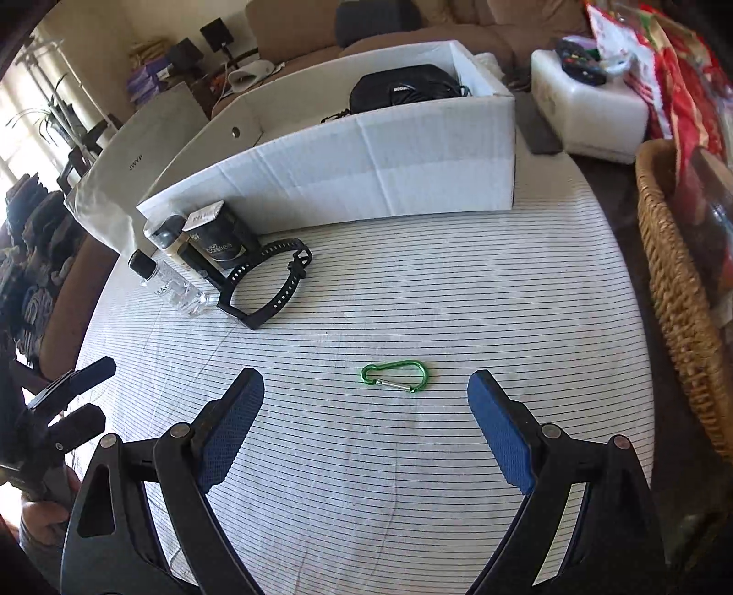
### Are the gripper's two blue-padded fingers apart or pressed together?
The two fingers are apart.

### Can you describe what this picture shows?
A gripper is above a striped cloth with a green carabiner on it, and a white box, a black watch-like band and a few small containers are further back.

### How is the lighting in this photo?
Daylight, brighter at the left

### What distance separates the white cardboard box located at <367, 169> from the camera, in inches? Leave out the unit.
7.8

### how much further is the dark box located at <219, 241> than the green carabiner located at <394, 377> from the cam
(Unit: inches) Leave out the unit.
2.6

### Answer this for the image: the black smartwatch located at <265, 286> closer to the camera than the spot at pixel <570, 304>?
No.

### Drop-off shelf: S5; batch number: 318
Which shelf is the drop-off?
The drop-off shelf is S5.

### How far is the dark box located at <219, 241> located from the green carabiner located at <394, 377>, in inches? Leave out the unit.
8.1

